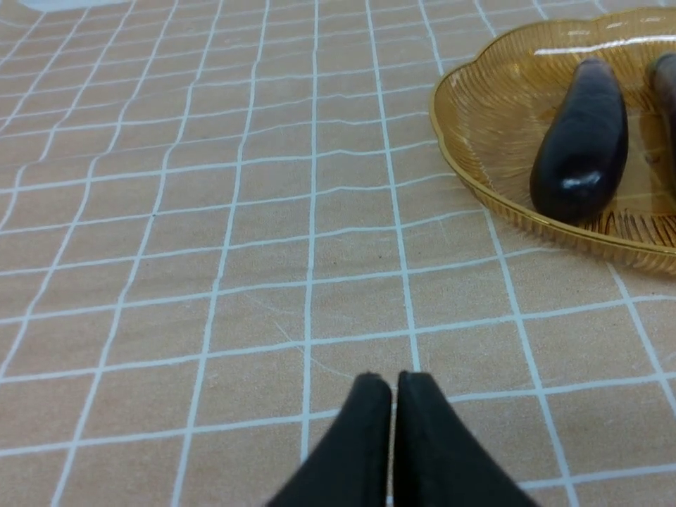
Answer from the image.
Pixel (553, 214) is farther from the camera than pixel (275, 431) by 4.8 centimeters.
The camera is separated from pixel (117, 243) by 36.7 centimeters.
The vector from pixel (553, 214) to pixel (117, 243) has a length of 23.7 centimeters.
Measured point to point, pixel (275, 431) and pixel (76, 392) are 9.6 centimeters apart.
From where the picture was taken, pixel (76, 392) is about 29.0 centimeters away.
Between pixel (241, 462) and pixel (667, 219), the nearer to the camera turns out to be pixel (241, 462).
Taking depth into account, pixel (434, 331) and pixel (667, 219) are 13.4 centimeters apart.
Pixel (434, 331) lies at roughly 28.3 centimeters from the camera.
